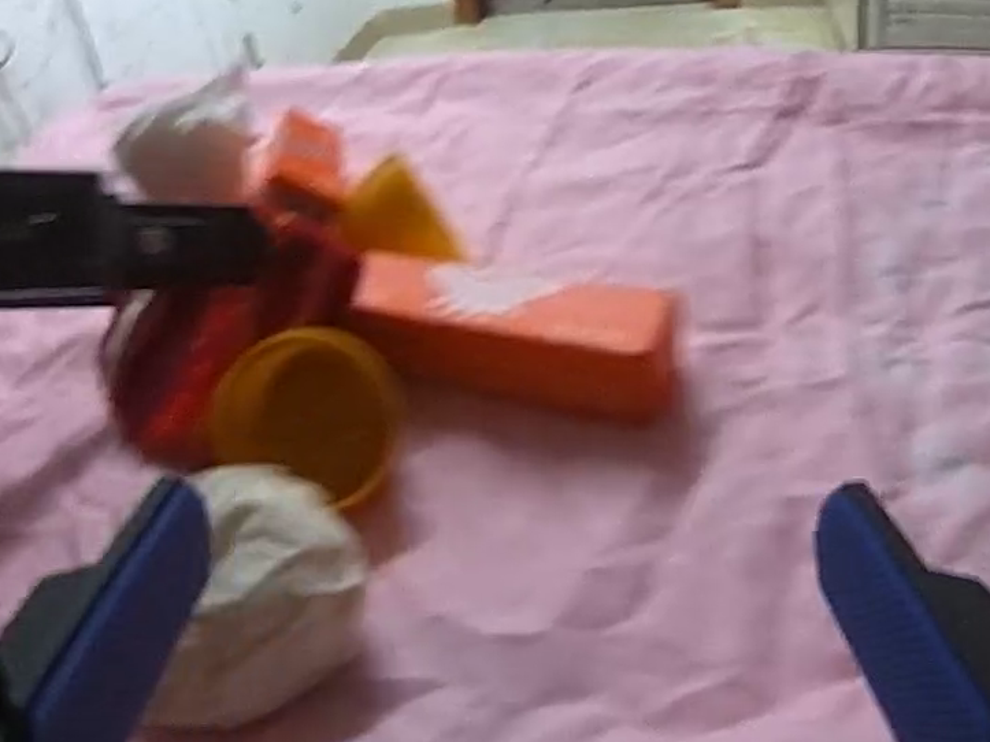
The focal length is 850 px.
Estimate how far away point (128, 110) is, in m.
0.43
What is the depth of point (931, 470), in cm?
16.5
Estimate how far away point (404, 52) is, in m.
2.56
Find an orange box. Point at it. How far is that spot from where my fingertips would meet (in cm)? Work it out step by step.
Where the fingertips would meet: at (518, 509), depth ≈ 12.9 cm
Orange box: at (584, 349), depth ≈ 18.7 cm
Ahead = object depth - fingertip depth = 18.7 - 12.9 = 5.8 cm
Right of the fingertips ≈ 1.5 cm
Down from the fingertips ≈ -2.0 cm
Distance = √(ahead² + right² + down²) = √(5.8² + 1.5² + (-2.0)²) = 6.3 cm
